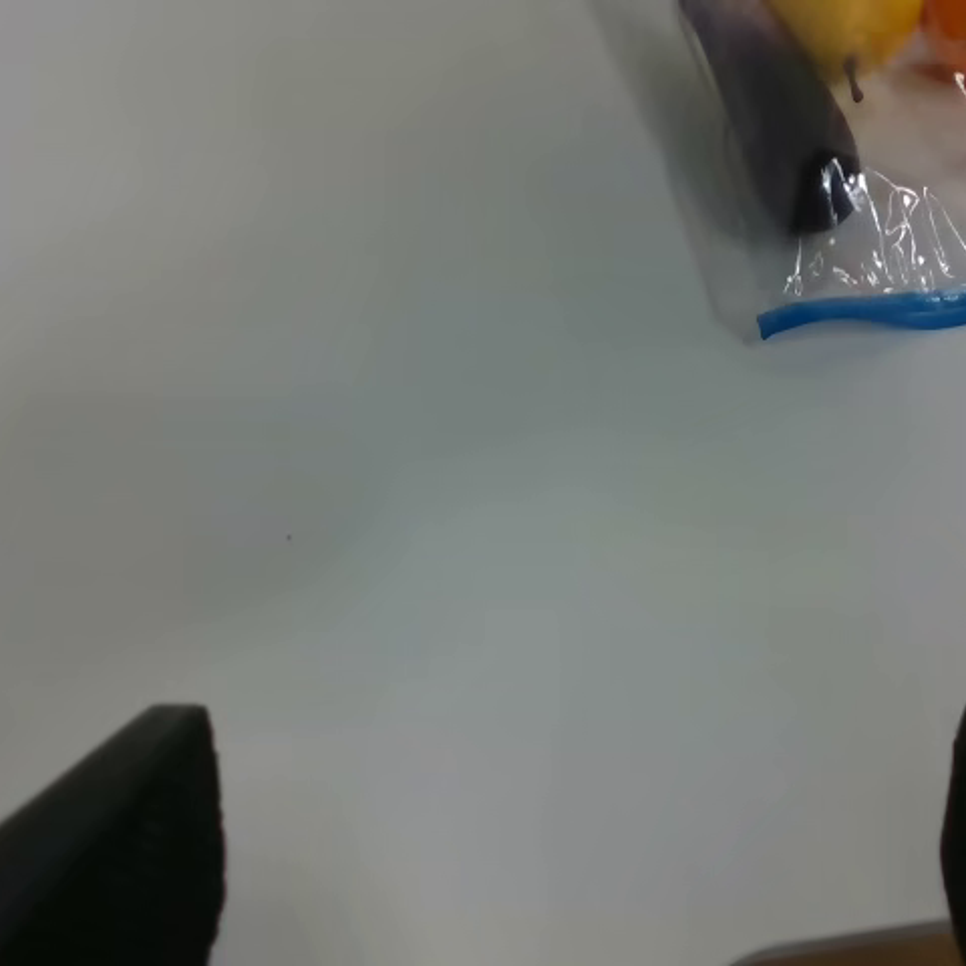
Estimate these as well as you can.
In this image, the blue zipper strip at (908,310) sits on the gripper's right.
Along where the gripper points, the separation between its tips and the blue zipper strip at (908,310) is 31.6 cm.
